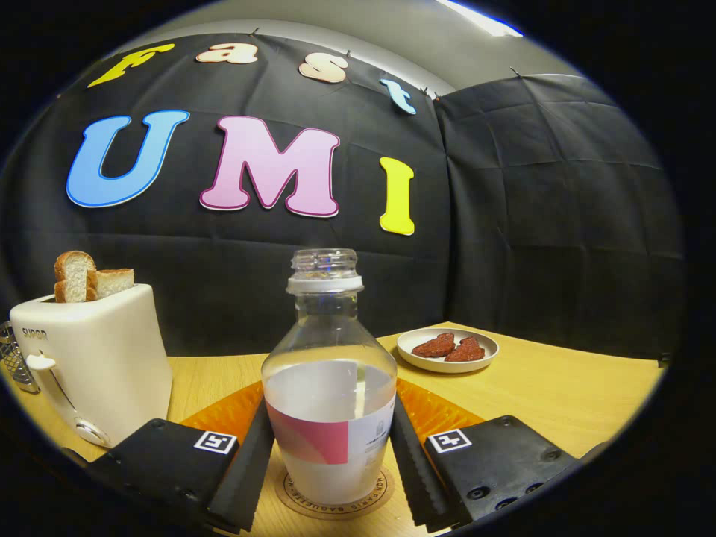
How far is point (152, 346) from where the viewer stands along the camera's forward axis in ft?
0.596

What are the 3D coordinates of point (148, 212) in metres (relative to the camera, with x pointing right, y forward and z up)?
(-0.394, 0.326, 0.132)

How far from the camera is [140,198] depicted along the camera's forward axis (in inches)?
12.18

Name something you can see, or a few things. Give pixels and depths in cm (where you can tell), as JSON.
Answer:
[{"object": "bottle", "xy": [330, 388], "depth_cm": 8.3}, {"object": "coaster", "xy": [299, 499]}]

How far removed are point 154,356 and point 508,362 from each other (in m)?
0.564

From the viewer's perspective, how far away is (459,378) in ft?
1.069

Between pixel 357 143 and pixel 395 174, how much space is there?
18.5 centimetres

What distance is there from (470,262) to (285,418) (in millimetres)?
1060

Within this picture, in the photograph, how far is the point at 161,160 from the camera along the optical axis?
32.7 cm

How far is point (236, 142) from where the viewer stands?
1.418 ft

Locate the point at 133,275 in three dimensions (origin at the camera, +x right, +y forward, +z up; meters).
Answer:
(-0.271, 0.202, -0.006)

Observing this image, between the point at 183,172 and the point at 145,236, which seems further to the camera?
the point at 183,172

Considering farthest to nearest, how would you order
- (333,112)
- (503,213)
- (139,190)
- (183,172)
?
(503,213) → (333,112) → (183,172) → (139,190)

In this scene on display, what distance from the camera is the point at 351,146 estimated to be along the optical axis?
650mm

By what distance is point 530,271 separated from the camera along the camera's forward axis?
0.802m

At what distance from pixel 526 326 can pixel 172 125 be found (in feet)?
4.417

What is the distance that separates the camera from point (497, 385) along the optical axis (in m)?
0.290

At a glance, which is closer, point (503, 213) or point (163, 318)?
point (163, 318)
